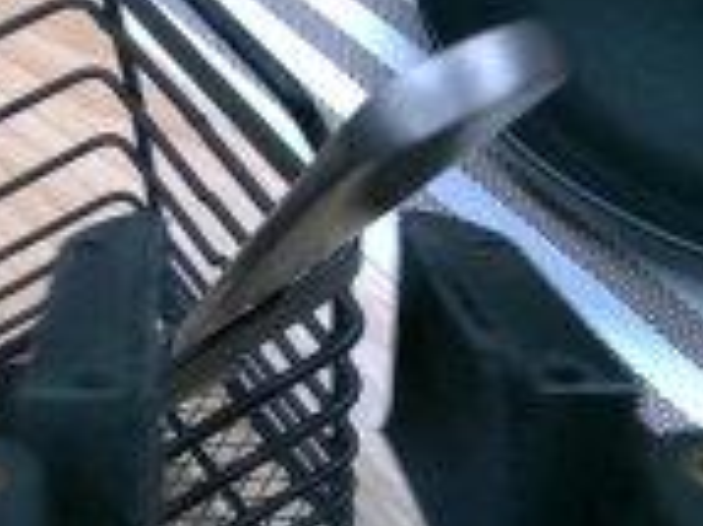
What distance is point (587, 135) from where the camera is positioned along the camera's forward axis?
0.913ft

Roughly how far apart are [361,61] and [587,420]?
246 mm

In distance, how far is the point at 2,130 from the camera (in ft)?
0.98

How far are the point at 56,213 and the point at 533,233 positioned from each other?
0.408 ft

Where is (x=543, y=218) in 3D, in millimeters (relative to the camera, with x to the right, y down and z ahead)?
(47, -11, 279)

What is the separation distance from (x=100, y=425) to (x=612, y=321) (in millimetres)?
208

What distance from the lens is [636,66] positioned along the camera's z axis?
29.7cm

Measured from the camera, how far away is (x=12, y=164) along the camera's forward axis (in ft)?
0.95

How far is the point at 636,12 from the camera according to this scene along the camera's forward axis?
0.31 meters

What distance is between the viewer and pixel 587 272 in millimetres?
271

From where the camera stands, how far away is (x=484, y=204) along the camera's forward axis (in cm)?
28.2

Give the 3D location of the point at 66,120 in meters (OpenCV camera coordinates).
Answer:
(-0.083, -0.041, 0.300)

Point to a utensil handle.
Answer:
(380,159)

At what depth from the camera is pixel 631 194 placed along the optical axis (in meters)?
0.26
